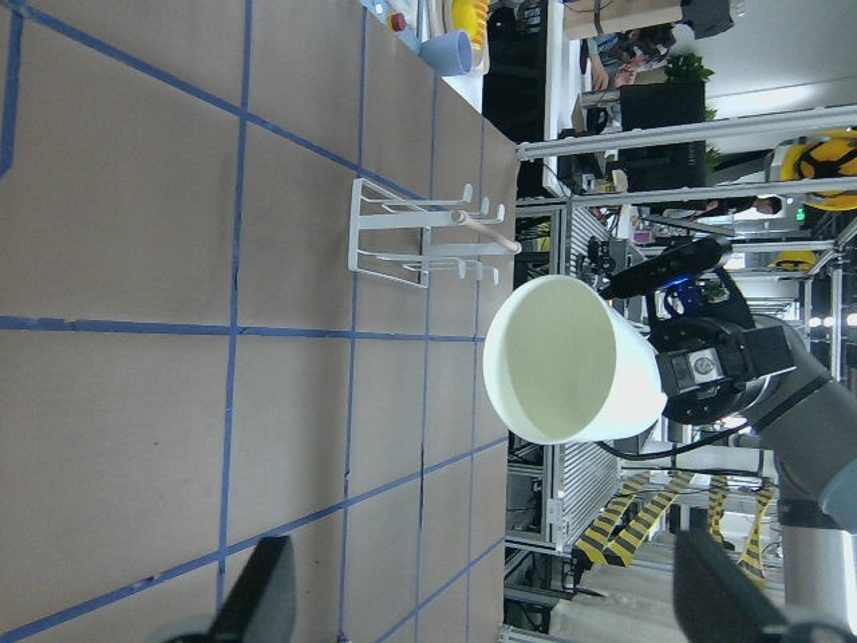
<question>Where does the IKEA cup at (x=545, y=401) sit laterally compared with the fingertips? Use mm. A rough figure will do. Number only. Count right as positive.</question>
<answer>54</answer>
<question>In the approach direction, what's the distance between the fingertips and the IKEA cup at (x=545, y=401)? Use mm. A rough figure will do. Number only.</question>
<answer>212</answer>
